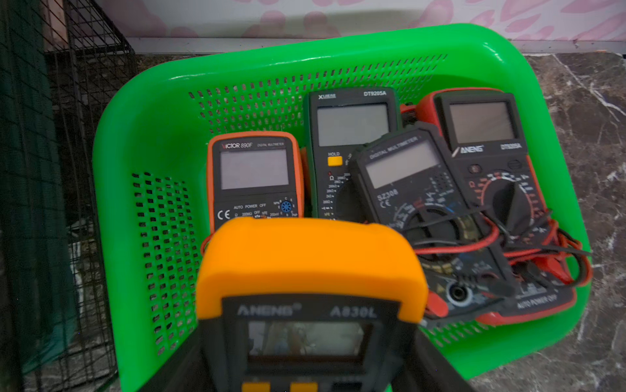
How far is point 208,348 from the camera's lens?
5.8cm

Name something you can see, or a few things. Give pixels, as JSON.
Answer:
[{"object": "yellow multimeter", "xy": [311, 264]}]

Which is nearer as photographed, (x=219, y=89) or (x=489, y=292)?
(x=489, y=292)

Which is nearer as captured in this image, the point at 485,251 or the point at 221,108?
the point at 485,251

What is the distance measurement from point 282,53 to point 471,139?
171mm

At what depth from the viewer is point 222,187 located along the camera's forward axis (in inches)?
6.99

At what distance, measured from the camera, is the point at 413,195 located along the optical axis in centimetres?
14.3

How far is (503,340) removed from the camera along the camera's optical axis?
0.171 metres

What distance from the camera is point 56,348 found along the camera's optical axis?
0.138 metres

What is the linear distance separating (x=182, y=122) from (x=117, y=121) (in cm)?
4.5

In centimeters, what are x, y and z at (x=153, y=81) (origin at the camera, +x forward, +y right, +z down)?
(16.1, -11.2, -7.9)

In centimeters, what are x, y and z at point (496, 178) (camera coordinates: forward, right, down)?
(18.3, 15.9, -1.3)

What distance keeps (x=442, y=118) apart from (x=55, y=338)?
1.033ft

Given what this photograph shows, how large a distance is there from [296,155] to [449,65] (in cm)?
16.7

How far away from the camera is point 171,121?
18.3cm

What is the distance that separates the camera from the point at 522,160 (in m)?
0.189

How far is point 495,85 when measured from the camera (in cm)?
20.5
